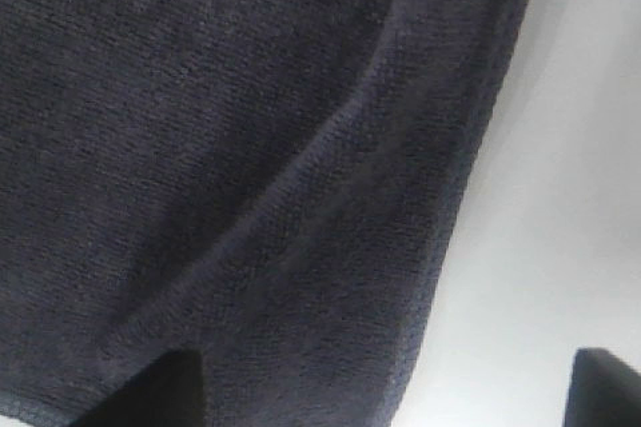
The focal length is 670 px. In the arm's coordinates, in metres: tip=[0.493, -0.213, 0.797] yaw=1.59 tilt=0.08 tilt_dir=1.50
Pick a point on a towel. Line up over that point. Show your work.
Towel: at (225, 195)
Going straight down, the gripper lands at: (362, 262)
Error right in the image ≈ -0.034 m
Error up in the image ≈ 0.019 m
Image right, in the arm's axes = (cos(yaw), sin(yaw)) = (cos(1.59), sin(1.59)) = (-0.019, 1.000)
Image up, in the arm's axes = (-sin(yaw), cos(yaw)) = (-1.000, -0.019)
Move = error right × image right + error up × image up = -0.034 × (-0.019, 1.000) + 0.019 × (-1.000, -0.019) = (-0.018, -0.034) m
Goal = tip + move = (0.493, -0.213) + (-0.018, -0.034) = (0.475, -0.247) m
Distance to move = √((-0.018)² + (-0.034)²) = 0.038 m
Lined up already (within 0.02 m)? 0.038 ≥ 0.02, so no
